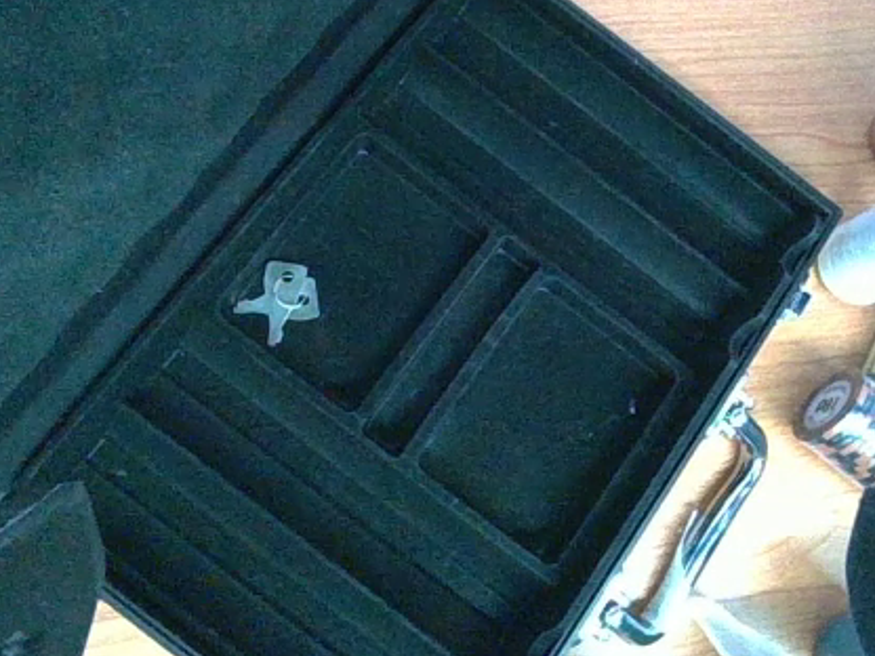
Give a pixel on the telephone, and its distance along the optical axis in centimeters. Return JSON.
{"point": null, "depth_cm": null}
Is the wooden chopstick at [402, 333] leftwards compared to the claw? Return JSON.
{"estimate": null}
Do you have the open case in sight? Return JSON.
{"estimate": true}
